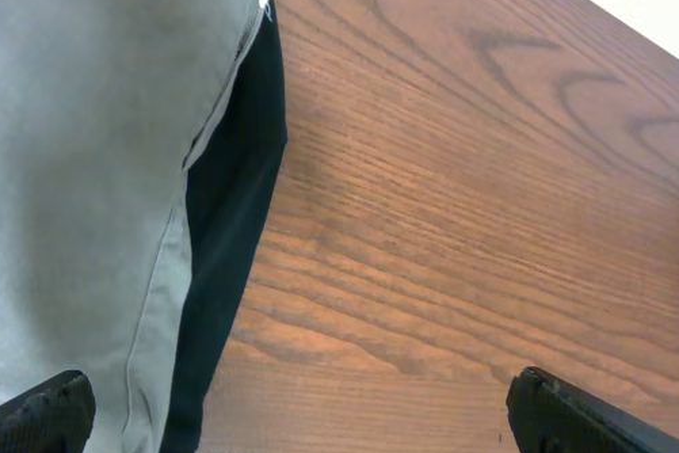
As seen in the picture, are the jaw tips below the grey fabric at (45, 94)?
Yes.
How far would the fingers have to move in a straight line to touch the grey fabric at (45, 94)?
Distance is 6.7 inches.
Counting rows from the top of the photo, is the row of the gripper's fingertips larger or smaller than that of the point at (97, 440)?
The row number is smaller for the gripper's fingertips.
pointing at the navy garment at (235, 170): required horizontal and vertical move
Roughly 1.4 inches to the left and 0.1 inches up.
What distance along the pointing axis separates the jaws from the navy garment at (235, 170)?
Approx. 6.0 inches.
